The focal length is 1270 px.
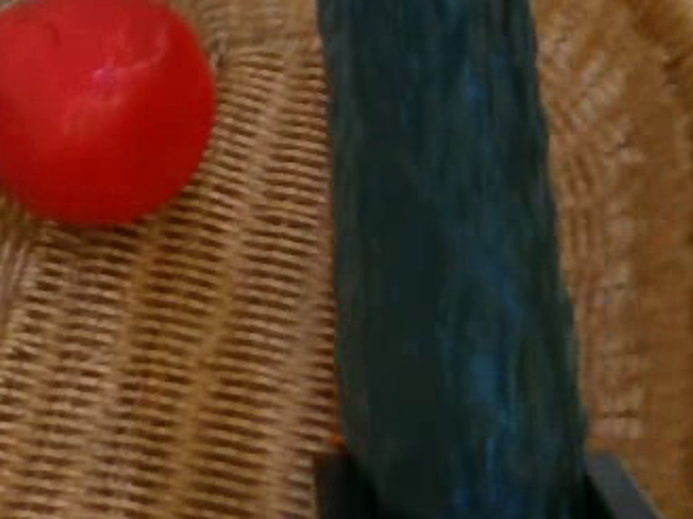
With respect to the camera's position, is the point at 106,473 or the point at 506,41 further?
the point at 106,473

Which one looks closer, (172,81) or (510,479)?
(510,479)

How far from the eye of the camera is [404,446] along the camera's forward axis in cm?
15.7

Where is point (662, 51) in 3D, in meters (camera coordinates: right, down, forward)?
(0.094, -0.062, 0.399)

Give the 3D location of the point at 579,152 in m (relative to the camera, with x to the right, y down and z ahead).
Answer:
(0.077, -0.035, 0.434)

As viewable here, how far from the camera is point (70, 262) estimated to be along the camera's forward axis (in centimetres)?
42.6

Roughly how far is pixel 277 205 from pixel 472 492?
290 millimetres

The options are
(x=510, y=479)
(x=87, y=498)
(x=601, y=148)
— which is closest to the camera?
(x=510, y=479)

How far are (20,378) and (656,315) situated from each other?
0.196 metres

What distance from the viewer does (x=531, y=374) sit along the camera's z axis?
15.9 cm

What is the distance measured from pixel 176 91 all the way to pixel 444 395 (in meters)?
0.261

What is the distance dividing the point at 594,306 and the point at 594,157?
0.173 feet

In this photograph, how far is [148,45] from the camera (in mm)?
394

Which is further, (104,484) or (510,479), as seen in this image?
(104,484)

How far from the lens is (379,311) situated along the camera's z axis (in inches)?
6.34

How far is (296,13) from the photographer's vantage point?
0.471 meters

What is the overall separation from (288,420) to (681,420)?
0.387 ft

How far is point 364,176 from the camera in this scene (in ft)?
0.540

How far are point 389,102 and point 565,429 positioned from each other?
4.7 centimetres

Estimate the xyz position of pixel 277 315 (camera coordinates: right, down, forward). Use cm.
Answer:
(-2.2, 1.8, 41.7)

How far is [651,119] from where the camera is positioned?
40.7cm

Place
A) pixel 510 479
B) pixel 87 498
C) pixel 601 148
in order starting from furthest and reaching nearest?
pixel 601 148 → pixel 87 498 → pixel 510 479

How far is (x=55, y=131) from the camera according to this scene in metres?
0.381
